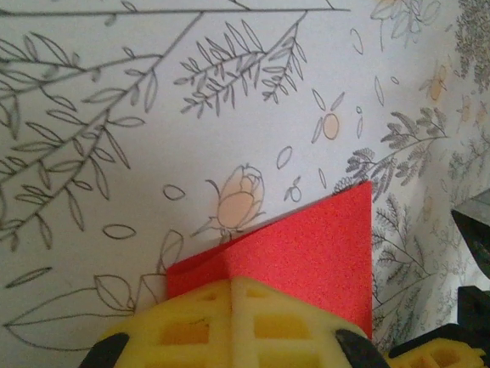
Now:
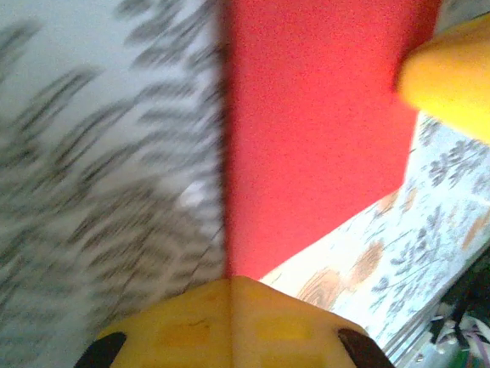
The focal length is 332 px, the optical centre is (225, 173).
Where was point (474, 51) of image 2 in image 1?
out of view
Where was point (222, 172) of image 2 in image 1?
moved
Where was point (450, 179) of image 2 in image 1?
out of view
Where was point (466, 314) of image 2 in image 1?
out of view
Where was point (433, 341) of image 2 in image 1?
out of view
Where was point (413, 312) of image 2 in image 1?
out of view
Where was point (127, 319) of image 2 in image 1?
on the gripper
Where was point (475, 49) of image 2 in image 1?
out of view
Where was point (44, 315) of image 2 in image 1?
out of view
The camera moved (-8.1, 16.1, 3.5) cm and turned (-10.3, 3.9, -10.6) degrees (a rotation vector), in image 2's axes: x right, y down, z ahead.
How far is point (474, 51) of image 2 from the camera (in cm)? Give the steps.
In image 1: out of view, so can't triangulate
Depth ≈ 9.1 cm
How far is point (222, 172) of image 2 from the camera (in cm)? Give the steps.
In image 1: it moved, so can't triangulate
Depth ≈ 7.7 cm
